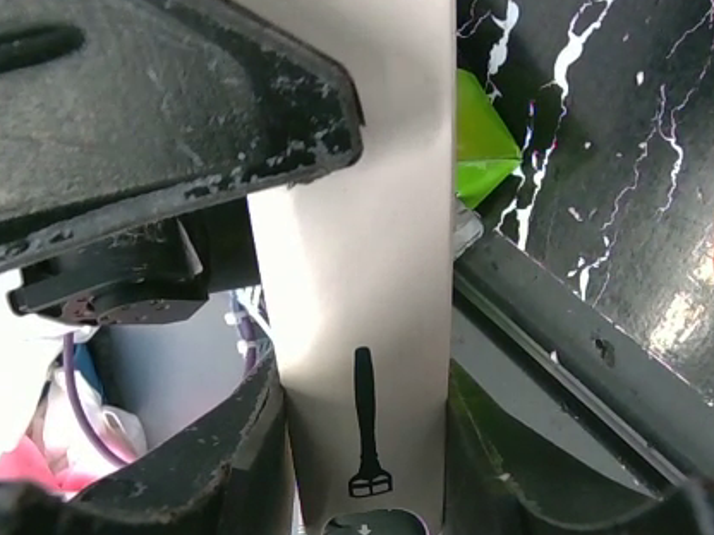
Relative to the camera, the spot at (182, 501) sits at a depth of 7.1 cm.
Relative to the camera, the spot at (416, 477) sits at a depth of 12.4 cm.
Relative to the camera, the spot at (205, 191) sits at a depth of 8.5 cm.
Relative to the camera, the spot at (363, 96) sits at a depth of 9.5 cm.
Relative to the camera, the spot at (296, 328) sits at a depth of 10.9 cm.
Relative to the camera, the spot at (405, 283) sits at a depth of 10.8 cm.
